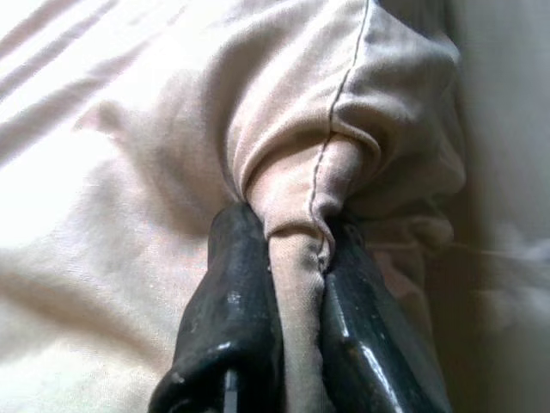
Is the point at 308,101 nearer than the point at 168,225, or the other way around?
the point at 308,101

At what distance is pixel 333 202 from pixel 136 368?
6.8 centimetres

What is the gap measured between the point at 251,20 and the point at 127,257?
0.075 metres

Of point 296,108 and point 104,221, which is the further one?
point 104,221

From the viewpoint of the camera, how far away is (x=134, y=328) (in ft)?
0.300

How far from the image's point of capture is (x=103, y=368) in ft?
0.299

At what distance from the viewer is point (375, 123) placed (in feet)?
0.237

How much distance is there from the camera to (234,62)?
0.295 ft

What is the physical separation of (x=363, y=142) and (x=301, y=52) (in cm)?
3.0

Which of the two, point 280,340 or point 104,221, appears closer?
point 280,340

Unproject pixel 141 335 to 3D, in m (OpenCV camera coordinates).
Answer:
(-0.035, 0.035, 0.091)

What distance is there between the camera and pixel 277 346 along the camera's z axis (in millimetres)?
54

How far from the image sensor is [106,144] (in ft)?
0.390

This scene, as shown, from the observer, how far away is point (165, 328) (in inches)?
3.52

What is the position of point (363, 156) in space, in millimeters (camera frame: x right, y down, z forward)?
(19, -10, 73)

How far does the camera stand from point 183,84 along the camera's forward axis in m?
0.094

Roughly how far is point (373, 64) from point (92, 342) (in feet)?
0.336

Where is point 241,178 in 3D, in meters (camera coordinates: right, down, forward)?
(-0.007, -0.006, 0.081)

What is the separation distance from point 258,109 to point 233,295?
0.045m

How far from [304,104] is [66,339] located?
0.301 ft

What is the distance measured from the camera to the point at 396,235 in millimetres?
117
